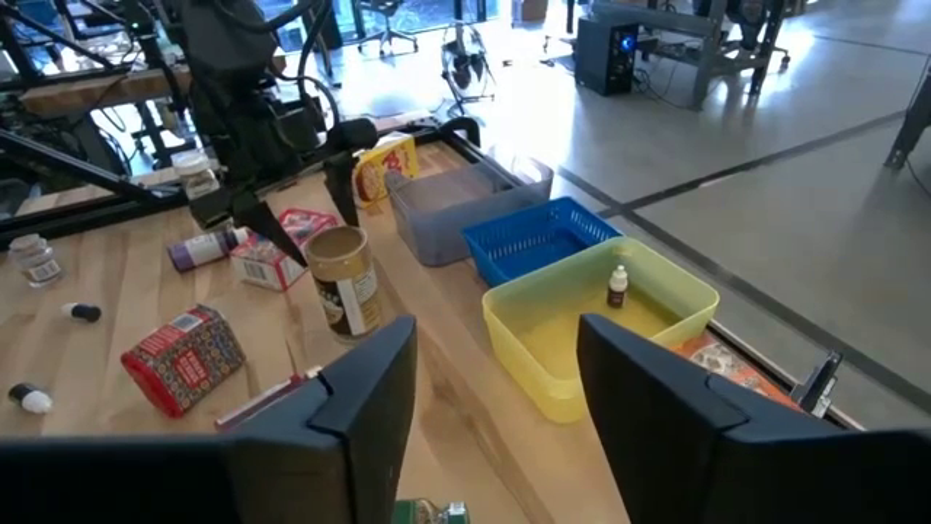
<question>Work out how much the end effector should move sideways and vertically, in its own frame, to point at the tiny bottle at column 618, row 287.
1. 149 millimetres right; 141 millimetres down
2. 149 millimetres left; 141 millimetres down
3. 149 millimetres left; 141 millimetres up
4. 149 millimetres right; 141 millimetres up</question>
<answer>1</answer>
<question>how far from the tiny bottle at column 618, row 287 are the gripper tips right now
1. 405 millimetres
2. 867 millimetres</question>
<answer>1</answer>
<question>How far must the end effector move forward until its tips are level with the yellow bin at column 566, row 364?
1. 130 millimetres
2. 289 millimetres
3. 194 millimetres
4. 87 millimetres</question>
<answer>2</answer>
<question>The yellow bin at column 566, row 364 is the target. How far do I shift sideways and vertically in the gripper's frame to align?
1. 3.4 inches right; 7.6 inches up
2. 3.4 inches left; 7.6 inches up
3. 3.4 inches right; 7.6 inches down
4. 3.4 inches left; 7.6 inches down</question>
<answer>3</answer>
